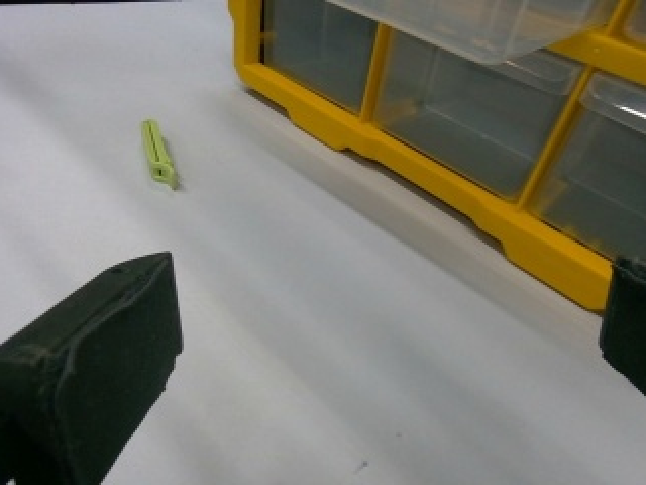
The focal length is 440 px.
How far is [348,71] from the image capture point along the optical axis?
0.984ft

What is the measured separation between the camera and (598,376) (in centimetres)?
19.3

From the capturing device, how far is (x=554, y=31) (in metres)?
0.151

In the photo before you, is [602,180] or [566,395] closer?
[566,395]

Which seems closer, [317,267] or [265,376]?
[265,376]

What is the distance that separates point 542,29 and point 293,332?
0.149 meters

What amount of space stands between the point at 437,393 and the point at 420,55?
190mm

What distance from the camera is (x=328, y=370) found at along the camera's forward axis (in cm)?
18.0

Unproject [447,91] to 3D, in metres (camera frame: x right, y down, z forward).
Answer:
(0.073, -0.088, 0.252)

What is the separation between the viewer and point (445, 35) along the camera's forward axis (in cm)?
13.7

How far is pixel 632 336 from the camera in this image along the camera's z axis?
7.8 centimetres

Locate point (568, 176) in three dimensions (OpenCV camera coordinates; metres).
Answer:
(0.127, -0.034, 0.218)

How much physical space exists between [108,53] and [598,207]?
0.403m

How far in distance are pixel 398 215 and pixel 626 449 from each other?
162 millimetres

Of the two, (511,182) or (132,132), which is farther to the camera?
(132,132)

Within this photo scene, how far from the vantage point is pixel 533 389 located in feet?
0.605

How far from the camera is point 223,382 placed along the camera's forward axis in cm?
17.0
